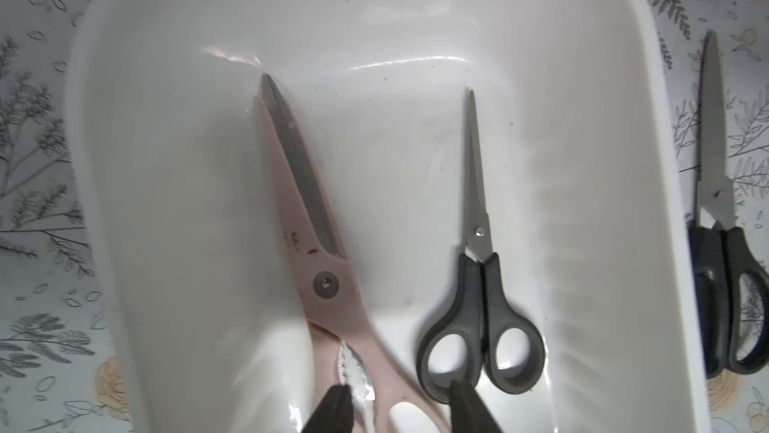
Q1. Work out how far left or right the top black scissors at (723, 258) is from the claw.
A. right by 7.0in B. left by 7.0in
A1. A

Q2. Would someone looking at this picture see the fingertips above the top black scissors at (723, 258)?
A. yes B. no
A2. B

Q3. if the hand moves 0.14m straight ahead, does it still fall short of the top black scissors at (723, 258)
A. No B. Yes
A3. A

